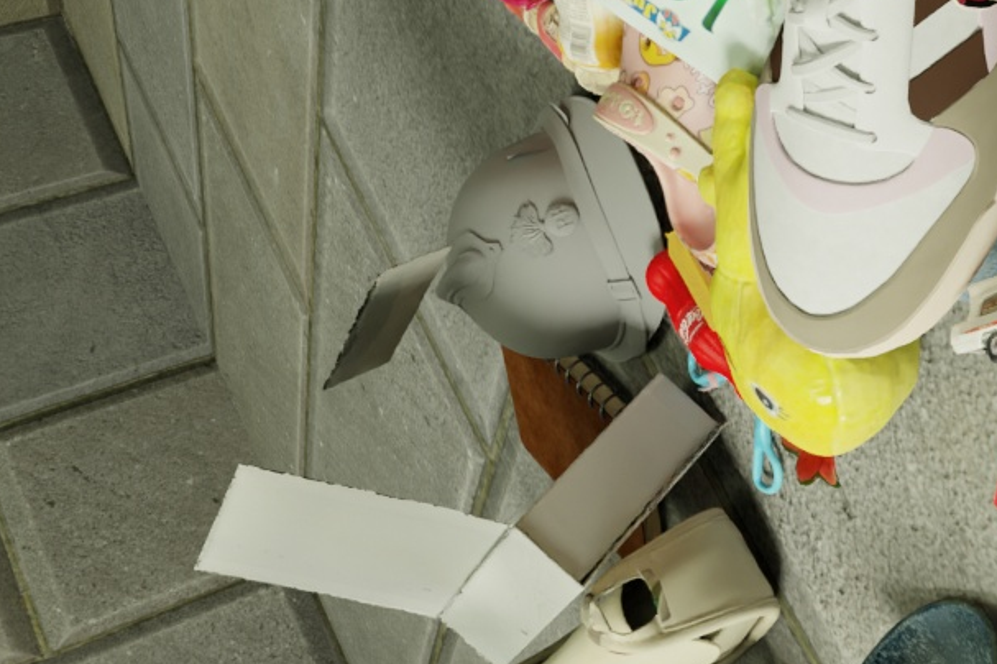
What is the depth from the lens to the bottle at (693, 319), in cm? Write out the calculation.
Edges: (653, 257), (730, 383)
Physical span parallel to the image plane ≈ 8.8 cm
Apparent span = √((730 − 653)² + (383 − 257)²) = 148 px
Focal length ≈ 1510 px
Depth = focal length × physical span ÷ apparent span = 1510 × 8.8 ÷ 148 = 89.8 cm
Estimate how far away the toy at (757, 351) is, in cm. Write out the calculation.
Edges: (717, 85), (907, 399)
Physical span parallel to the image plane ≈ 17.6 cm
Apparent span = √((907 − 717)² + (399 − 85)²) = 367 px
Depth = focal length × physical span ÷ apparent span = 1510 × 17.6 ÷ 367 = 72.4 cm
